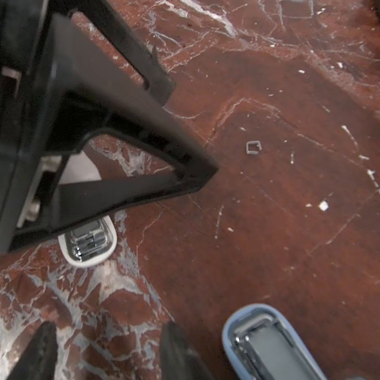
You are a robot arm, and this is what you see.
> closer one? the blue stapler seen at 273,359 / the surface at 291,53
blue stapler seen at 273,359
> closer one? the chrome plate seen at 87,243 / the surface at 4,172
surface at 4,172
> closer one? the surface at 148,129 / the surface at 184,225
surface at 148,129
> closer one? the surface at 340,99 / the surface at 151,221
surface at 151,221
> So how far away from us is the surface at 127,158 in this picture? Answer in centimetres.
16.8
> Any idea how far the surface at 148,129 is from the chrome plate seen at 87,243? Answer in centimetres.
8.7
